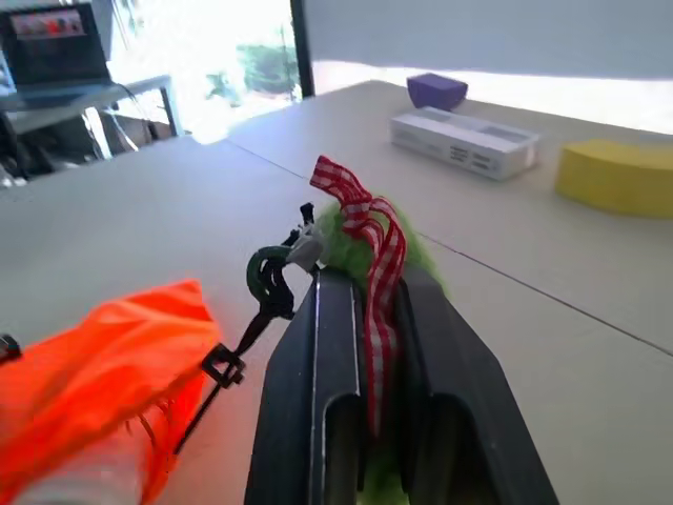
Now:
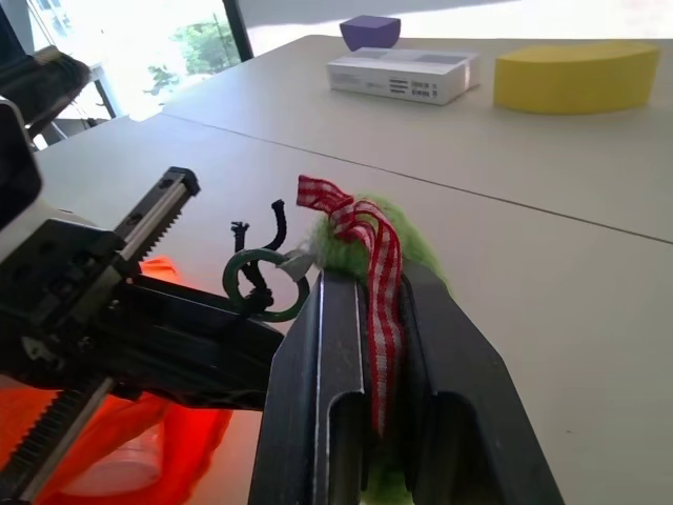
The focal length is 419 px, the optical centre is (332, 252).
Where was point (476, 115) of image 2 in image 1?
[534, 198]
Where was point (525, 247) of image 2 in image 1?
[573, 358]
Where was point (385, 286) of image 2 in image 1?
on the gripper
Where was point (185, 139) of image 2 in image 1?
[242, 170]
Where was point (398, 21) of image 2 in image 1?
[465, 86]
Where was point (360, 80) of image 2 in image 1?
[420, 141]
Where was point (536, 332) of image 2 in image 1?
[579, 460]
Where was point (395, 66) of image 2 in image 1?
[458, 134]
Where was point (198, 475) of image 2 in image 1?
out of view
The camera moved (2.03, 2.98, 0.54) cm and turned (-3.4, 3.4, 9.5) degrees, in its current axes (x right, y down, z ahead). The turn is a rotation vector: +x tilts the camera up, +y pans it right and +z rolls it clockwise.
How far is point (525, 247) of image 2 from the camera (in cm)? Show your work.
Same point in image 1: (573, 358)
Lens distortion: small
Corrected for the turn = (573, 358) rotated by (3.4, -3.4, -9.5) degrees = (550, 292)
Parallax in y = 292 - 247 = 45 px
Pixels from centre = 292 - 252 = 40 px
Depth = (focal length × move down - pixels from centre × move ahead) / parallax = (419 × 2.98 - 40 × 0.54) / 45 = (1248.62 - 21.6) / 45 = 1227.02 / 45 = 27.3 cm
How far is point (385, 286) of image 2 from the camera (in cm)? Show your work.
Same point in image 1: it moves with the camera, so can't triangulate
Depth by eye ≈ 7.5 cm
